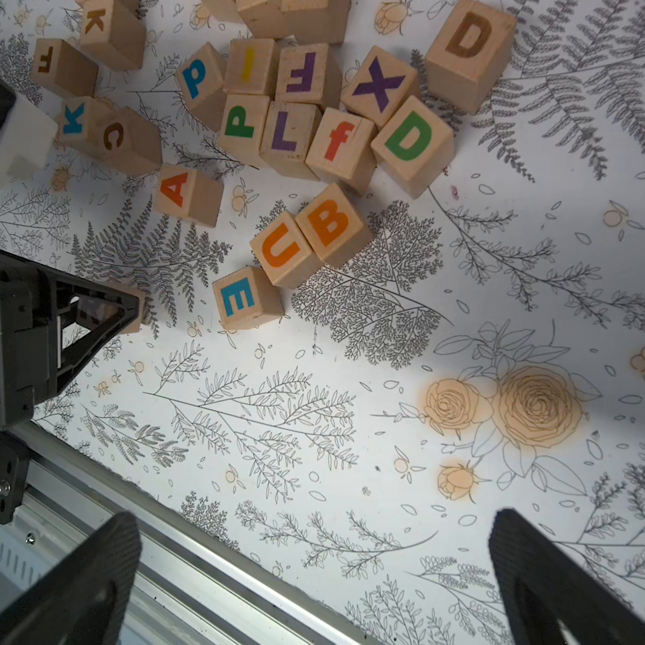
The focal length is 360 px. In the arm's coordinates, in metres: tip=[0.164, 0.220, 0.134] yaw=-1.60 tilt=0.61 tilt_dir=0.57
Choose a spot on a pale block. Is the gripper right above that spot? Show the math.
Pale block: pixel (414, 151)
Going straight down, the gripper lands at: (390, 424)
Offset right in the picture ≈ 0.017 m
Offset up in the picture ≈ 0.134 m
Picture right, in the arm's axes = (cos(yaw), sin(yaw)) = (cos(-1.60), sin(-1.60)) = (-0.029, -1.000)
Picture up, in the arm's axes = (-sin(yaw), cos(yaw)) = (1.000, -0.029)
Move = offset right * picture right + offset up * picture up = 0.017 * (-0.029, -1.000) + 0.134 * (1.000, -0.029) = (0.134, -0.021) m
New position = tip + move = (0.164, 0.220) + (0.134, -0.021) = (0.298, 0.199) m
Distance to move = sqrt(0.134^2 + (-0.021)^2) = 0.136 m
Lined up (within 0.02 m)? 0.136 >= 0.02, so no
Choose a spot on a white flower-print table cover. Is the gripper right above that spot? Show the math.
White flower-print table cover: pixel (558, 355)
Going straight down, the gripper lands at: (390, 424)
Offset right in the picture ≈ 0.084 m
Offset up in the picture ≈ 0.039 m
Picture right, in the arm's axes = (cos(yaw), sin(yaw)) = (cos(-1.60), sin(-1.60)) = (-0.029, -1.000)
Picture up, in the arm's axes = (-sin(yaw), cos(yaw)) = (1.000, -0.029)
Move = offset right * picture right + offset up * picture up = 0.084 * (-0.029, -1.000) + 0.039 * (1.000, -0.029) = (0.037, -0.085) m
New position = tip + move = (0.164, 0.220) + (0.037, -0.085) = (0.201, 0.135) m
Distance to move = sqrt(0.037^2 + (-0.085)^2) = 0.093 m
Lined up (within 0.02 m)? 0.093 >= 0.02, so no
